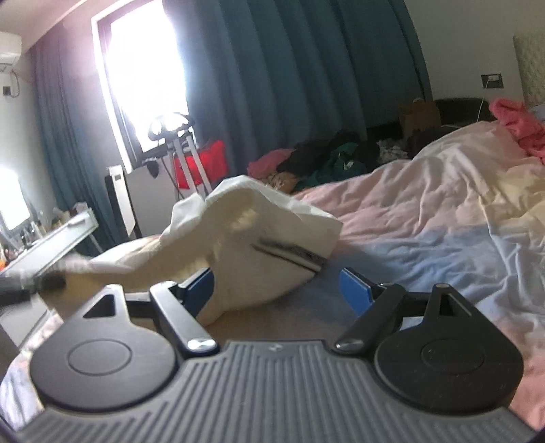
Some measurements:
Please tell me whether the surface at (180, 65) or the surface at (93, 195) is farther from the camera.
the surface at (93, 195)

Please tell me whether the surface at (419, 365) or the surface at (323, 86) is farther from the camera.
the surface at (323, 86)

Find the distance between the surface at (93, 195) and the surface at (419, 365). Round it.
~2.1 m

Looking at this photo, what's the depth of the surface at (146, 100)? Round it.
~1.6 m

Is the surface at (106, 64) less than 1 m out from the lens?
no

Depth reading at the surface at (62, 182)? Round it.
~1.5 m

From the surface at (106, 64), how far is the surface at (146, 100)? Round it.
~0.5 m

